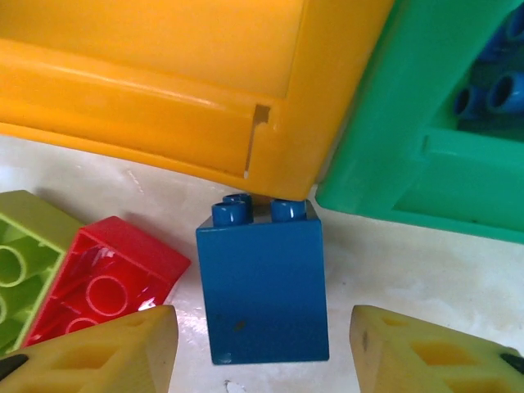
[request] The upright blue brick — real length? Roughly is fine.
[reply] About 5 cm.
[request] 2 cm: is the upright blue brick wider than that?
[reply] yes
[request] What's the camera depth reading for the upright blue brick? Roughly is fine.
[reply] 8 cm or so.
